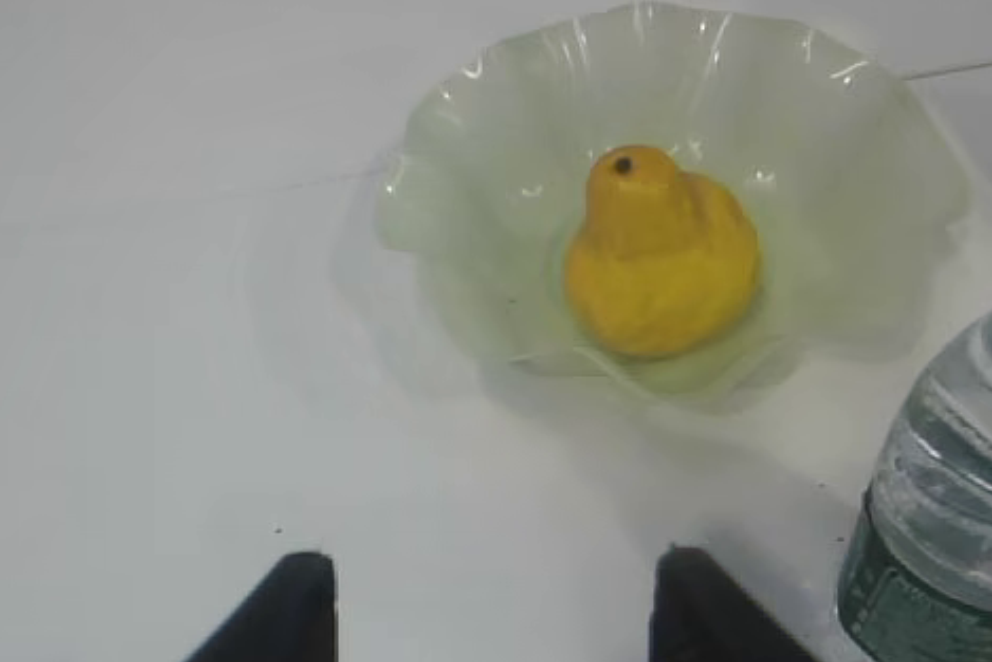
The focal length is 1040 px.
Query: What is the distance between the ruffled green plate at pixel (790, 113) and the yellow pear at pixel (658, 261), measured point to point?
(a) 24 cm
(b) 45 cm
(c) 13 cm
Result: c
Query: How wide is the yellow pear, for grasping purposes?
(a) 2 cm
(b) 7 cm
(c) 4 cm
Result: b
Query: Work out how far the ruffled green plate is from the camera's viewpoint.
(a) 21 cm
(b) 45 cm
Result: b
